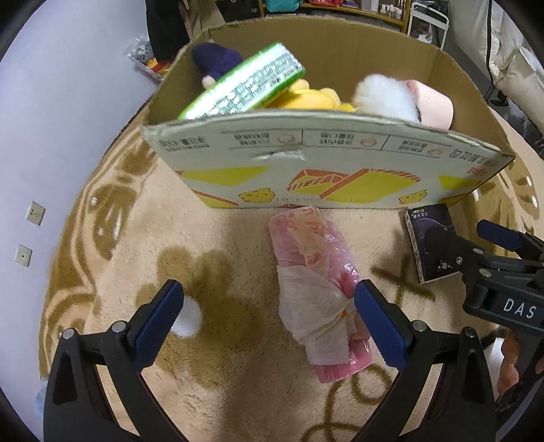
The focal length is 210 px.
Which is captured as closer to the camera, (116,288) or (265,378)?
(265,378)

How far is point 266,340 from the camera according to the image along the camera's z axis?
0.139 m

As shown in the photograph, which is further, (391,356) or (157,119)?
(157,119)

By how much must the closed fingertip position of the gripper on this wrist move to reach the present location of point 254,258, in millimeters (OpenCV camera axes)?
(-11, -6, 34)

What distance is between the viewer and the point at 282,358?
13.4 cm

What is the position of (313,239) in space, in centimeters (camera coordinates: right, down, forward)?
(3.2, 1.3, 14.6)

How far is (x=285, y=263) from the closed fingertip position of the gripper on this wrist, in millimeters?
21

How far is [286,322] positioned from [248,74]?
15.2 cm

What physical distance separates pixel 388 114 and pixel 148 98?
1275mm

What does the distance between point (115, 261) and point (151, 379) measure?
0.125 meters

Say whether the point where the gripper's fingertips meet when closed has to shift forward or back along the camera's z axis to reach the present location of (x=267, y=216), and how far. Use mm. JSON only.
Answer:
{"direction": "forward", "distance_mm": 46}

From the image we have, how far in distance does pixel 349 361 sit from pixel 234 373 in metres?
0.086

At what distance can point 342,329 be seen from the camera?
119 millimetres

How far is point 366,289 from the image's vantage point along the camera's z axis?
0.093 m

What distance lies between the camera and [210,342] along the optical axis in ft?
0.460

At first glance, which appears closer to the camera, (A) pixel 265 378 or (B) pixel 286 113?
(B) pixel 286 113

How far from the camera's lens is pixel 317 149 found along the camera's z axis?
0.318 ft

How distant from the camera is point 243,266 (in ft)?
0.536

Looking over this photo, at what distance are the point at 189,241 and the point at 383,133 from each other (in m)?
0.166

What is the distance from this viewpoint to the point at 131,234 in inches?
7.28

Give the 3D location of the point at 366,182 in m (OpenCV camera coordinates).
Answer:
(0.063, -0.026, 0.125)

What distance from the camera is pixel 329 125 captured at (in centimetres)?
7.8

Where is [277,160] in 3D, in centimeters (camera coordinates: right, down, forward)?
(0.5, -3.2, 10.9)

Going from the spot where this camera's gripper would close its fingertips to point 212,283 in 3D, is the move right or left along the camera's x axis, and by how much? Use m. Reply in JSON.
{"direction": "left", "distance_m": 0.045}

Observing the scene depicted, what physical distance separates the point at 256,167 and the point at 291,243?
0.062 metres

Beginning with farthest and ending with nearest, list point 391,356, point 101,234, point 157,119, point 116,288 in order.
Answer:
point 101,234
point 116,288
point 157,119
point 391,356

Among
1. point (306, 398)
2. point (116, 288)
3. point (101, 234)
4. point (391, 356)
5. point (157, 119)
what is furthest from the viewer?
point (101, 234)
